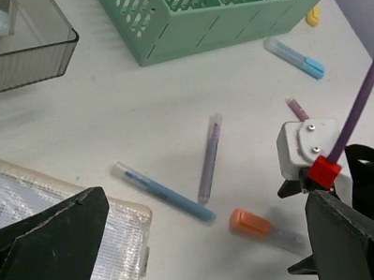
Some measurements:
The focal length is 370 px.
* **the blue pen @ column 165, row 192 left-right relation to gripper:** left
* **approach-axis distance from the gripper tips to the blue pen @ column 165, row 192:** 5 inches
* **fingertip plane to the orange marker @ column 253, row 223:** 5 inches
